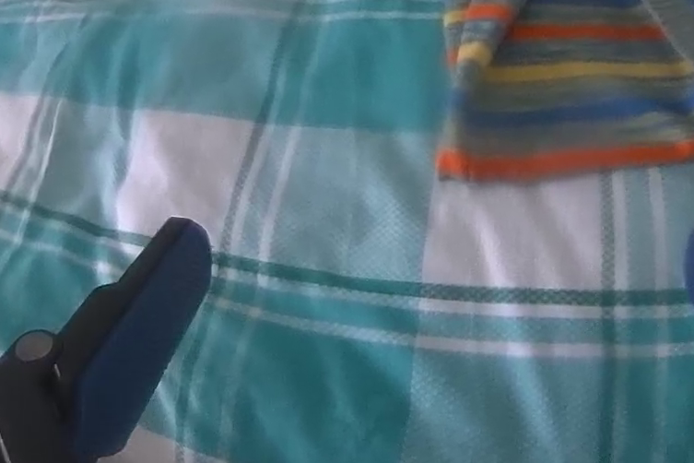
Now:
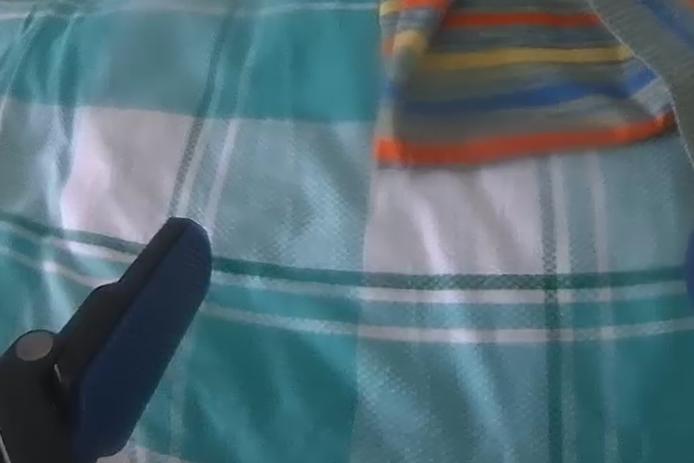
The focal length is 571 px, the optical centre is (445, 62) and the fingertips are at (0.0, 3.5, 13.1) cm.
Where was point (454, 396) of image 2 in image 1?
[507, 409]
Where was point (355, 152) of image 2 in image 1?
[417, 162]
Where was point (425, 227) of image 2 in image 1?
[486, 239]
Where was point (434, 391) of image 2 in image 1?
[488, 403]
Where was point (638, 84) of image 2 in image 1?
out of view
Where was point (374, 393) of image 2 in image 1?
[427, 403]
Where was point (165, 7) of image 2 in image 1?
[227, 12]
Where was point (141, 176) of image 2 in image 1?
[201, 180]
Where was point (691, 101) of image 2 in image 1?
out of view
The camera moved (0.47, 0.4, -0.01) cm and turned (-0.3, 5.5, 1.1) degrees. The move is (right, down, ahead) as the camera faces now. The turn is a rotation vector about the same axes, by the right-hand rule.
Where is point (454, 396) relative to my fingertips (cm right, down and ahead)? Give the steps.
Match in image 1: (507, 409)
Lens distortion: too large to triangulate
Estimated depth: about 19.0 cm
Right of the camera: about 0.3 cm
Down from the camera: about 12.7 cm
Offset = (right, down, depth) - fingertips = (0.3, 12.7, 19.0) - (0.0, 3.5, 13.1) = (0.3, 9.2, 5.9) cm
Between the fingers? no
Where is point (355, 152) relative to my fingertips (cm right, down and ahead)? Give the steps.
Match in image 1: (417, 162)
Lens distortion: small
Corrected for the turn = (417, 162) rotated by (0.3, -5.5, -1.1) degrees = (364, 161)
Disparity in x = 364 - 355 = 9 px, too small to triangulate
Estimated depth: about 25.8 cm
Right of the camera: about -4.2 cm
Down from the camera: about 4.2 cm
Offset = (right, down, depth) - fingertips = (-4.2, 4.2, 25.8) - (0.0, 3.5, 13.1) = (-4.2, 0.7, 12.7) cm
Between the fingers? no
